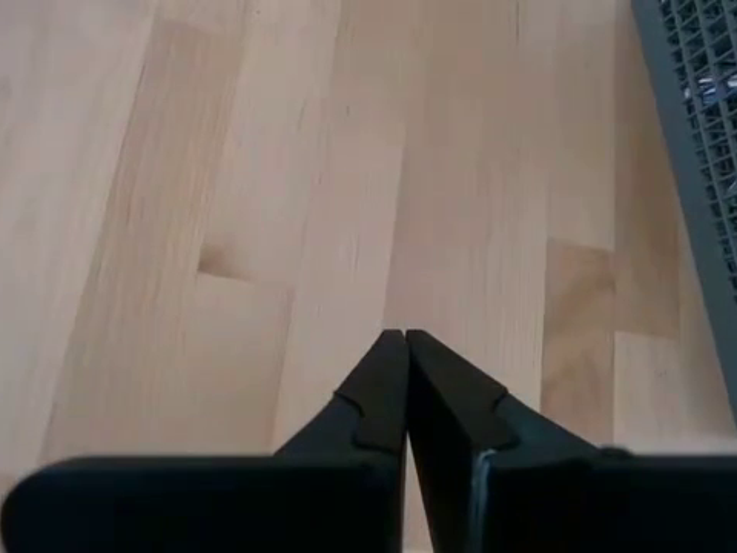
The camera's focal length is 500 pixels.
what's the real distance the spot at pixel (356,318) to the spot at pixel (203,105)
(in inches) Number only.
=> 5.3
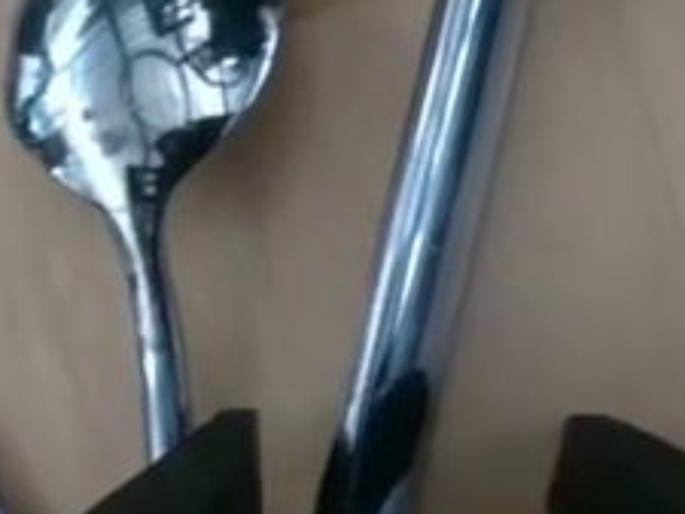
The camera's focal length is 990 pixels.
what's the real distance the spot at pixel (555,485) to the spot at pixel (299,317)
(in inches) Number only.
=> 1.3
